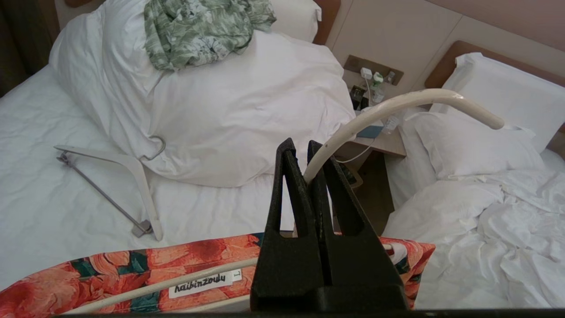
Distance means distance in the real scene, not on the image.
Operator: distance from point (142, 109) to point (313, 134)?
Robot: 55.0 cm
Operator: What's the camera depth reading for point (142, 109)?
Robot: 87.4 cm
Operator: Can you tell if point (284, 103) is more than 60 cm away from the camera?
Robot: yes
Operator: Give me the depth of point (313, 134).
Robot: 99.1 cm
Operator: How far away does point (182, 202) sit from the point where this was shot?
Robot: 88.4 cm
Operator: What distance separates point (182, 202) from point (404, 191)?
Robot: 106.2 cm
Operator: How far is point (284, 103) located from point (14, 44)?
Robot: 168.4 cm
